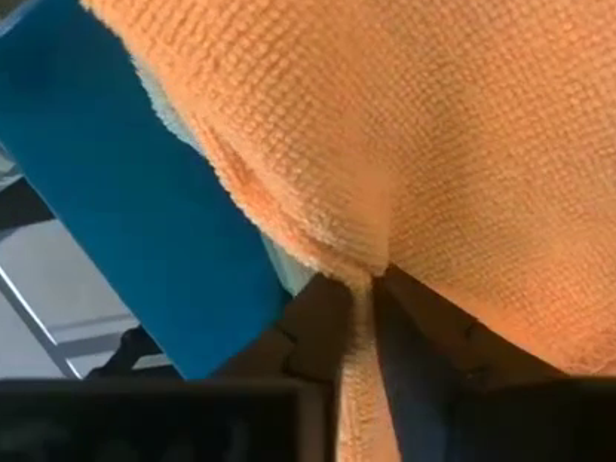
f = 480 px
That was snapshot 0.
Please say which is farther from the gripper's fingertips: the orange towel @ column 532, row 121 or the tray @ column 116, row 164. tray
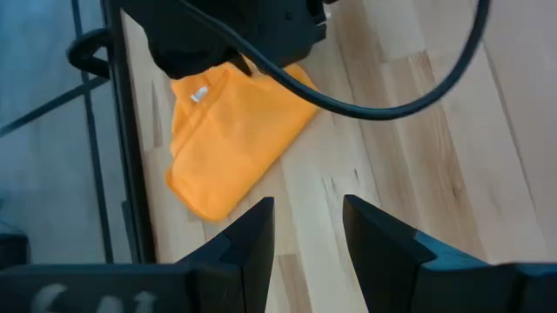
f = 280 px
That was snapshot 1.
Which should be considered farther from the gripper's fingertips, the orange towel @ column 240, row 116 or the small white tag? small white tag
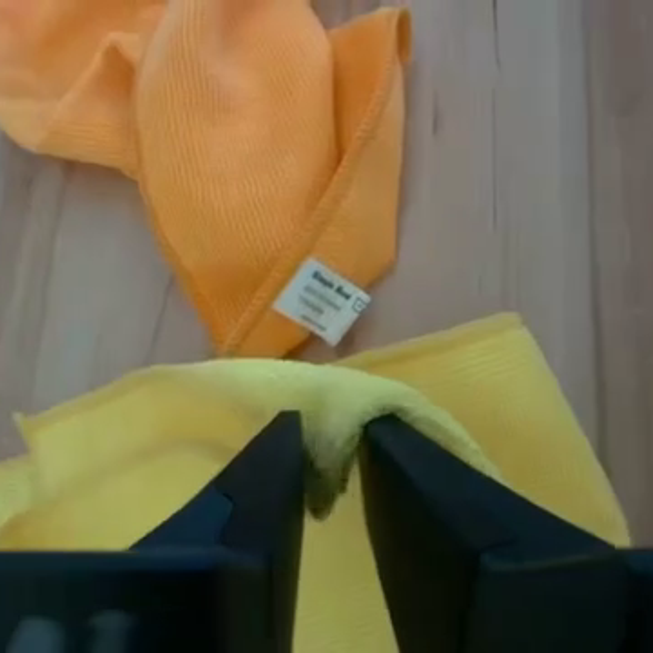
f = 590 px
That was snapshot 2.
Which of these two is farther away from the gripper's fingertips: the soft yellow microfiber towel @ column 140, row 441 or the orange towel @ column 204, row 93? orange towel
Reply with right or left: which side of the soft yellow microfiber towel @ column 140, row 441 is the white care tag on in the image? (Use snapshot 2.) right
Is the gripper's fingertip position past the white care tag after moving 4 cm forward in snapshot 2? no
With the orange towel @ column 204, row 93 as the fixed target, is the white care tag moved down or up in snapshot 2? up
